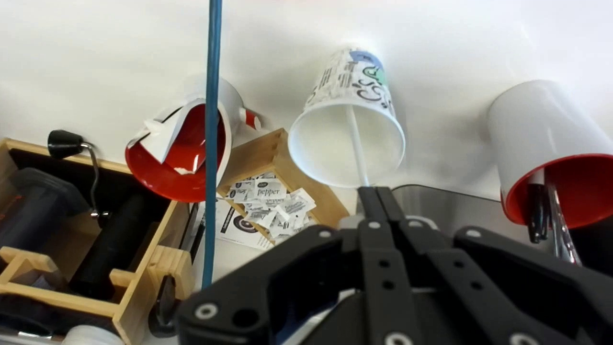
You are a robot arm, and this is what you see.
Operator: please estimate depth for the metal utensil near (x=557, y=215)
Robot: 30.3 centimeters.
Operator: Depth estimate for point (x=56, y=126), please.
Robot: 45.7 centimeters.
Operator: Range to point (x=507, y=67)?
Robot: 32.3 centimeters.
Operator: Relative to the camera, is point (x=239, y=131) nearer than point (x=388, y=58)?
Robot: No.
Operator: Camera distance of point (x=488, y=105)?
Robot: 35.3 centimeters.
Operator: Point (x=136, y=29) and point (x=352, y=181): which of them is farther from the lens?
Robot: Point (x=136, y=29).
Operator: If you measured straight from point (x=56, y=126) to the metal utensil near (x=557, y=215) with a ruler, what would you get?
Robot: 57.1 centimeters.
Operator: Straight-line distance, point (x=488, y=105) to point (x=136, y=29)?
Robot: 35.7 centimeters.
